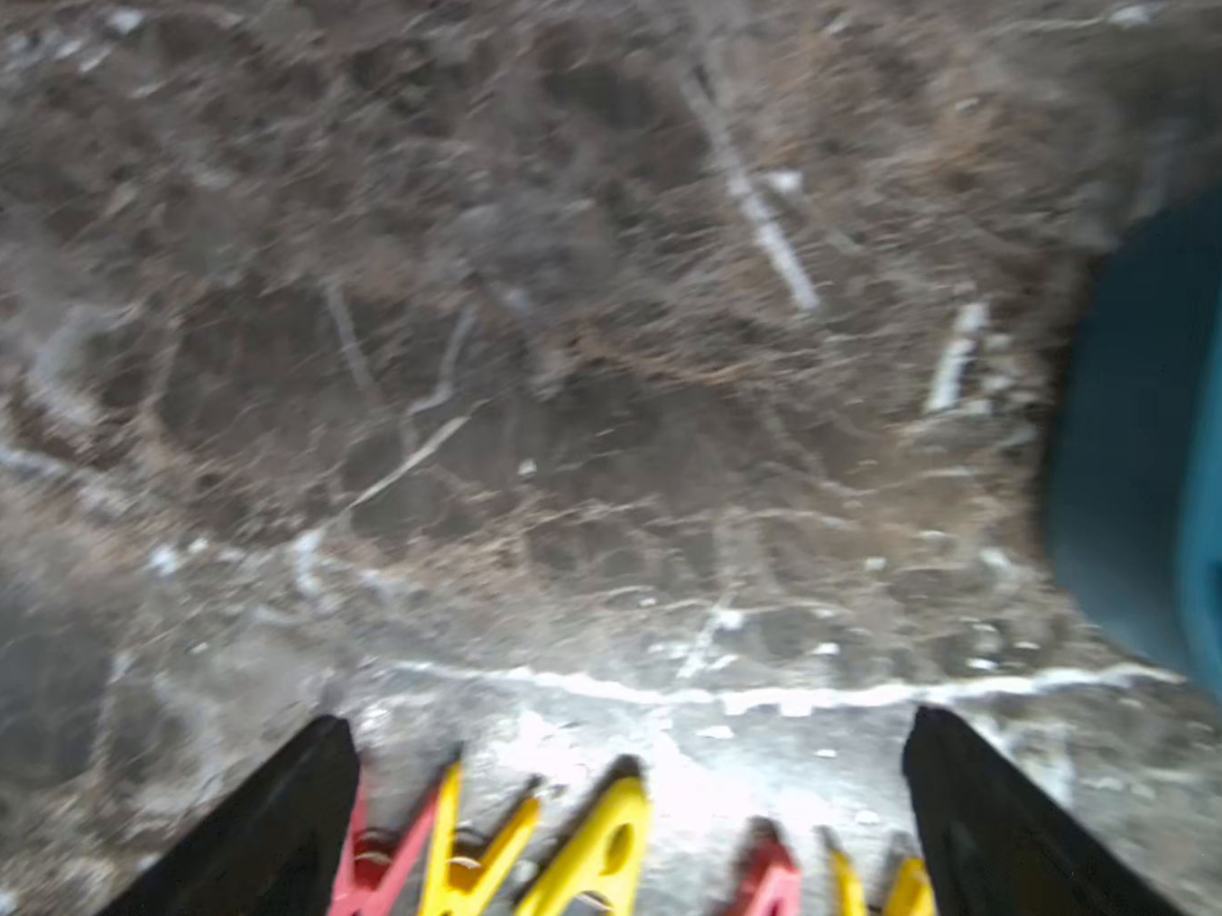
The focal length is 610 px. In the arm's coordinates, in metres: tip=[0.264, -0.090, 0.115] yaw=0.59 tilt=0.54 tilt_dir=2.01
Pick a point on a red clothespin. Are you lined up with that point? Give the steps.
Red clothespin: at (370, 870)
Where the gripper would land: (595, 582)
Error right in the image ≈ -0.068 m
Error up in the image ≈ -0.078 m
Image right, in the arm's axes = (cos(yaw), sin(yaw)) = (cos(0.59), sin(0.59)) = (0.831, 0.556)
Image up, in the arm's axes = (-sin(yaw), cos(yaw)) = (-0.556, 0.831)
Move = error right * image right + error up * image up = -0.068 * (0.831, 0.556) + (-0.078) * (-0.556, 0.831) = (-0.013, -0.103) m
Target = tip + move = (0.264, -0.090) + (-0.013, -0.103) = (0.251, -0.193) m
Distance to move = sqrt((-0.013)^2 + (-0.103)^2) = 0.104 m
Lined up (within 0.02 m)? 0.104 >= 0.02, so no
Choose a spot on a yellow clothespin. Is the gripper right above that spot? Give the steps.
Yellow clothespin: at (598, 863)
Where the gripper would land: (595, 582)
Error right in the image ≈ 0.000 m
Error up in the image ≈ -0.075 m
Image right, in the arm's axes = (cos(yaw), sin(yaw)) = (cos(0.59), sin(0.59)) = (0.831, 0.556)
Image up, in the arm's axes = (-sin(yaw), cos(yaw)) = (-0.556, 0.831)
Move = error right * image right + error up * image up = 0.000 * (0.831, 0.556) + (-0.075) * (-0.556, 0.831) = (0.042, -0.062) m
Target = tip + move = (0.264, -0.090) + (0.042, -0.062) = (0.306, -0.152) m
Distance to move = sqrt(0.042^2 + (-0.062)^2) = 0.075 m
Lined up (within 0.02 m)? 0.075 >= 0.02, so no
